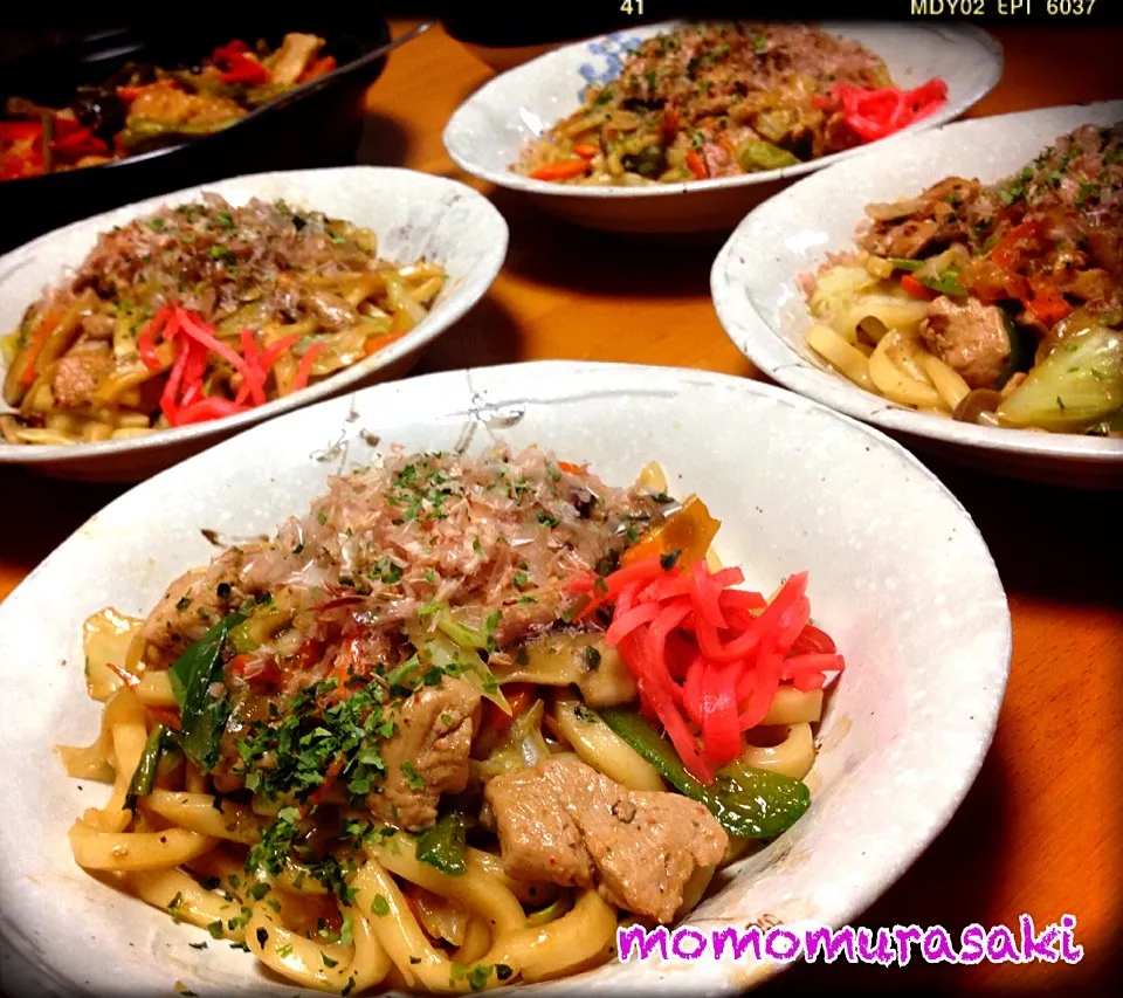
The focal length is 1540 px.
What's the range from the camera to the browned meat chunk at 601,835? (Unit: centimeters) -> That's 31.9 cm.
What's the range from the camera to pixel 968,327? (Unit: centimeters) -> That's 43.7 cm.
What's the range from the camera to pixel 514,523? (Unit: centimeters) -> That's 37.0 cm.
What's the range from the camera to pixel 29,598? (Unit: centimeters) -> That's 38.2 cm.
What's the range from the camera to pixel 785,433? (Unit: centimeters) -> That's 38.6 cm.
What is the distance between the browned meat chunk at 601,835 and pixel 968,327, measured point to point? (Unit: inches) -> Somewhere around 7.8 in.
